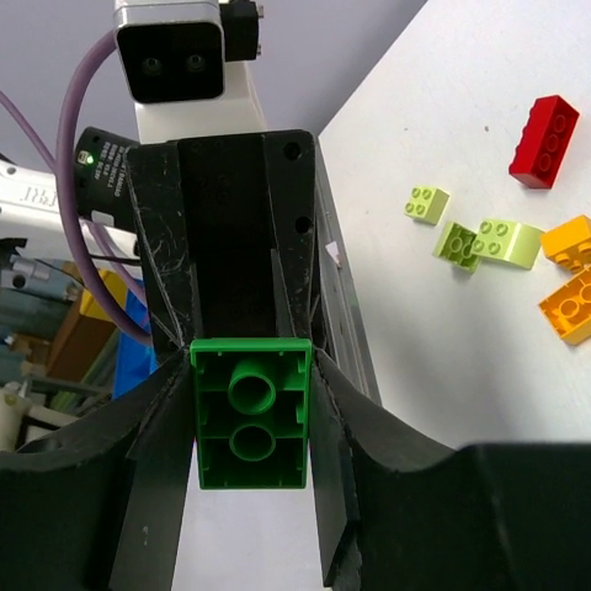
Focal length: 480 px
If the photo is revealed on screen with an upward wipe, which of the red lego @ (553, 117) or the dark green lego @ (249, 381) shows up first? the dark green lego
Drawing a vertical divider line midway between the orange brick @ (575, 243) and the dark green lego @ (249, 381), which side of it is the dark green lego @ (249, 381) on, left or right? left
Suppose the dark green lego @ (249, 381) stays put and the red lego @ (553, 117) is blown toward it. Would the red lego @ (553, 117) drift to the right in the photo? no
